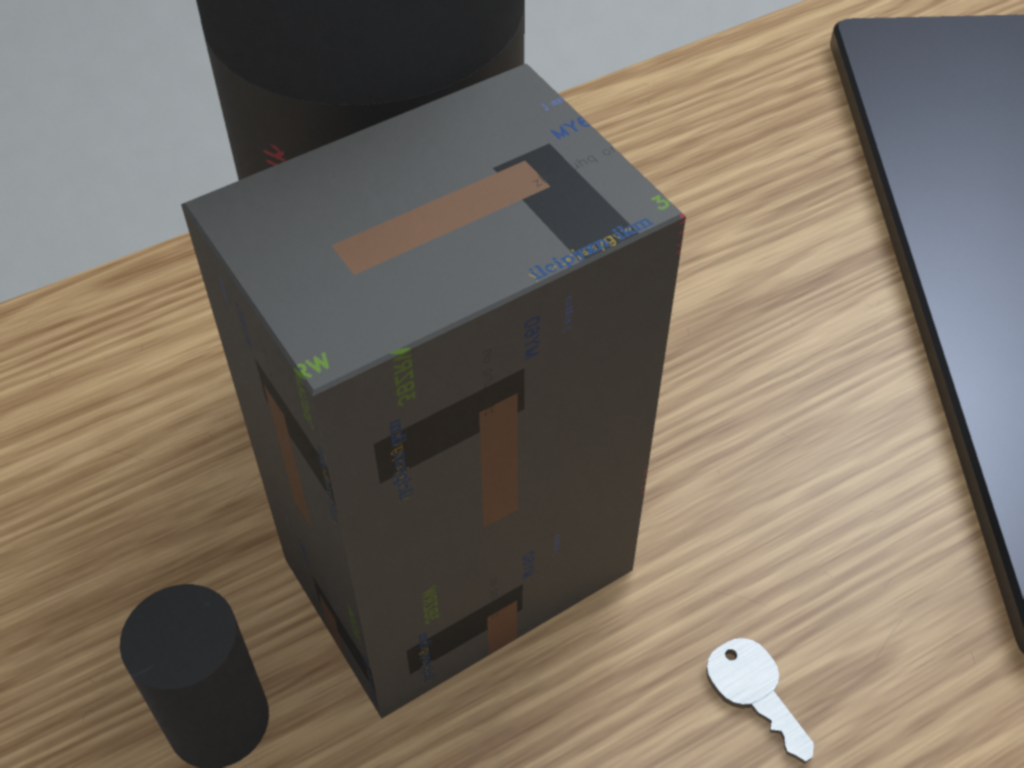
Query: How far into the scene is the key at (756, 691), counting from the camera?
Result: approximately 37.3 cm
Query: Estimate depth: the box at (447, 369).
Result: approximately 26.4 cm
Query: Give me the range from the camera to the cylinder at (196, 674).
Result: approximately 32.0 cm
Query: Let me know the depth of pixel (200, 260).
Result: approximately 28.9 cm
